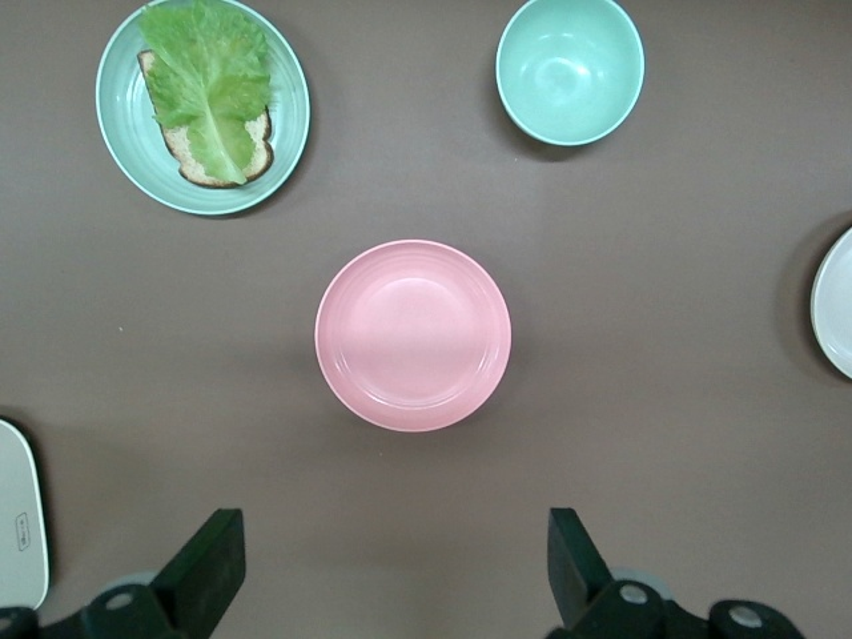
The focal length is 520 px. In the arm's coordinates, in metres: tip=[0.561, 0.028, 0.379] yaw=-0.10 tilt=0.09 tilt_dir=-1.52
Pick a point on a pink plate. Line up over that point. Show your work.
Pink plate: pixel (412, 333)
Spot straight below the gripper: (414, 318)
Gap right in the image: about -0.003 m
Gap up in the image: about -0.016 m
Image right, in the arm's axes = (cos(yaw), sin(yaw)) = (cos(-0.10), sin(-0.10)) = (0.995, -0.100)
Image up, in the arm's axes = (-sin(yaw), cos(yaw)) = (0.100, 0.995)
Move = gap right * image right + gap up * image up = -0.003 * (0.995, -0.100) + (-0.016) * (0.100, 0.995) = (-0.005, -0.016) m
Goal = tip + move = (0.561, 0.028) + (-0.005, -0.016) = (0.556, 0.012) m
Length of the move = sqrt((-0.005)^2 + (-0.016)^2) = 0.017 m
Lined up before the move (within 0.02 m)? 0.017 < 0.02, so yes
